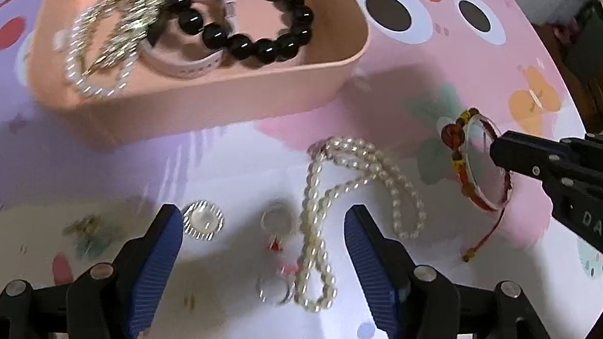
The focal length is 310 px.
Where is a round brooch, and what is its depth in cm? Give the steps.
Position in the image: (203, 219)
Edges: (204, 199), (204, 241)
Size in the image = 241 - 199 = 42 px
Physical size: about 2.1 cm
Depth = focal length * physical size / size in the image = 310 * 2.1 / 42 = 15.5 cm
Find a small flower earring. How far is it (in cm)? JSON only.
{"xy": [89, 229], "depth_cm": 14.1}
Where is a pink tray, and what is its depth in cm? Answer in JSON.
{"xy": [210, 102], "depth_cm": 14.3}
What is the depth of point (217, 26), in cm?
15.8
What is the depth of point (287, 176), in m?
0.163
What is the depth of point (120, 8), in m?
0.195
